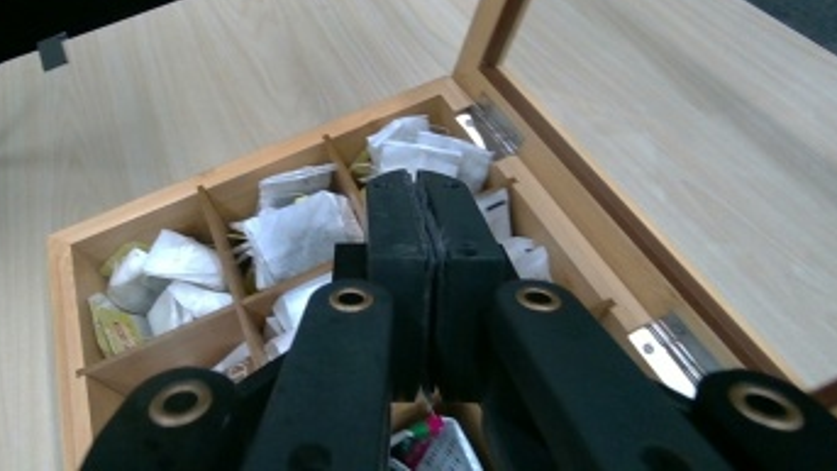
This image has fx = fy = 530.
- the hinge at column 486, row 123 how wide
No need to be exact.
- 0.02 m
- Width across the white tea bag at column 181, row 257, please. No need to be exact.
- 0.02 m
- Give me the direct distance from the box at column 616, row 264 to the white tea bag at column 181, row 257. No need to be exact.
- 0.20 m
